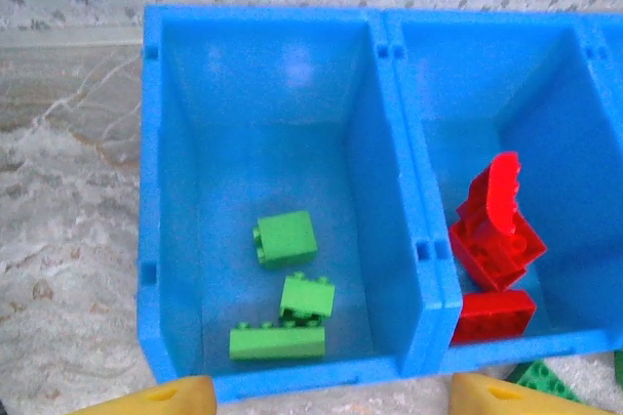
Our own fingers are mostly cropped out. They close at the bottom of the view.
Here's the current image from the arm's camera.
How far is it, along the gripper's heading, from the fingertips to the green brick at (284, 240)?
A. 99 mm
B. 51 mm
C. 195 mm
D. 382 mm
C. 195 mm

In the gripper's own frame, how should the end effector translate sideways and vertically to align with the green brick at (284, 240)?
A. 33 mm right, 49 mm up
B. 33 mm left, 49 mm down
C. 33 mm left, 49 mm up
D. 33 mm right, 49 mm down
B. 33 mm left, 49 mm down

